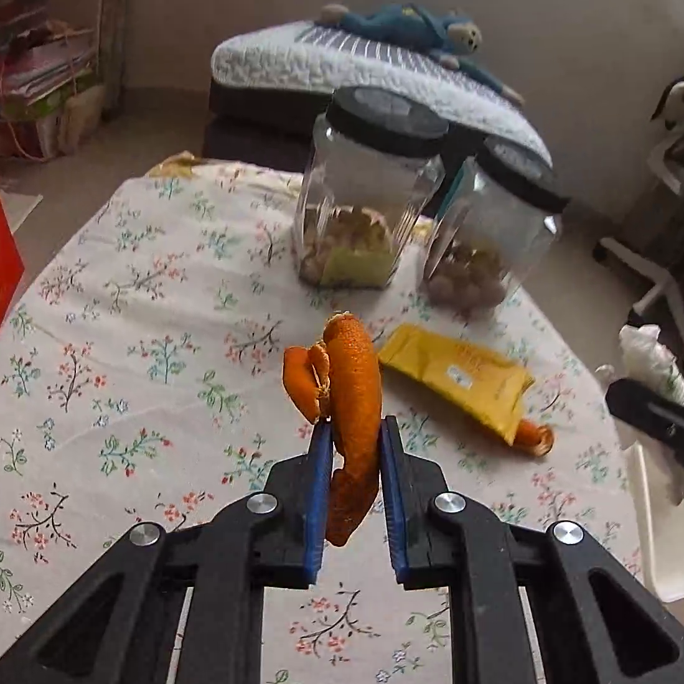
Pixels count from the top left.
Input: With depth measured from the camera, does `depth(the yellow packet located at (475, 378)) < depth(the blue plush monkey)` hold?
Output: yes
Input: Which of the blue plush monkey or the yellow packet located at (475, 378) would a ball rolled straight from the camera at constant speed hit first, if aimed at each in turn?
Output: the yellow packet
Input: Right or left: which direction should I push the blue plush monkey to widen its gap from the photo's centre line?
Output: right
